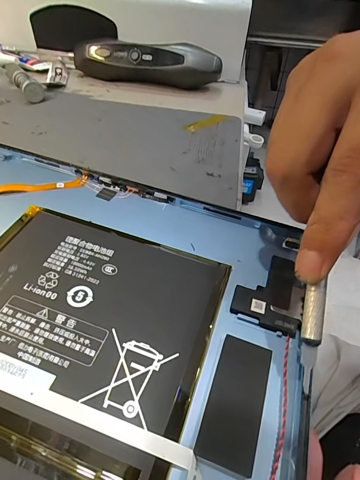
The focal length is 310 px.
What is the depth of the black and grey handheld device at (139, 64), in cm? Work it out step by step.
Opposite edges: (73, 59), (222, 69)
Physical span ≈ 14.2 cm
Span in the image = √((222 − 73)² + (69 − 59)²) = 149 px
Depth = focal length × physical span / span in the image = 310 × 14.2 / 149 = 29.5 cm
